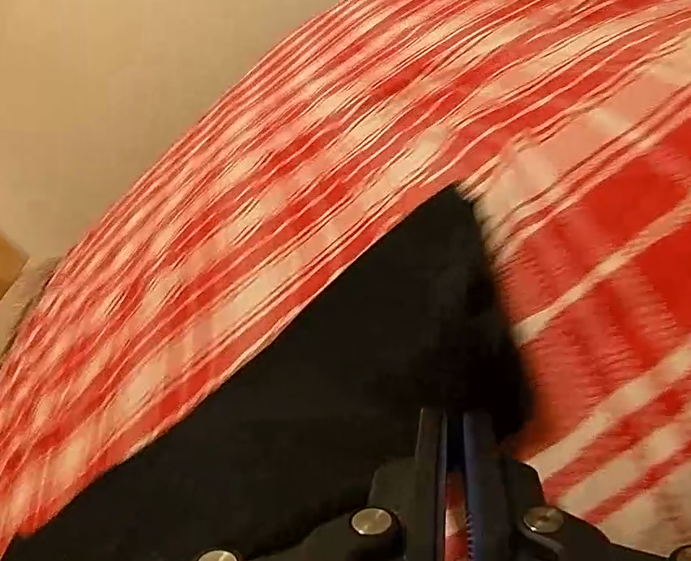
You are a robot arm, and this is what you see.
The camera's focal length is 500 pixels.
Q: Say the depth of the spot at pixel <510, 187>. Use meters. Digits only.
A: 0.203
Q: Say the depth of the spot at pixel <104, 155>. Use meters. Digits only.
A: 2.270
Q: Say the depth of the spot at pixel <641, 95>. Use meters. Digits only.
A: 0.175
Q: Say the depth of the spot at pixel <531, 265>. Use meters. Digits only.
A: 0.155
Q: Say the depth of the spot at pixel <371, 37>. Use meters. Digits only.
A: 0.806
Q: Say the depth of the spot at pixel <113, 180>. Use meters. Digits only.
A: 2.341
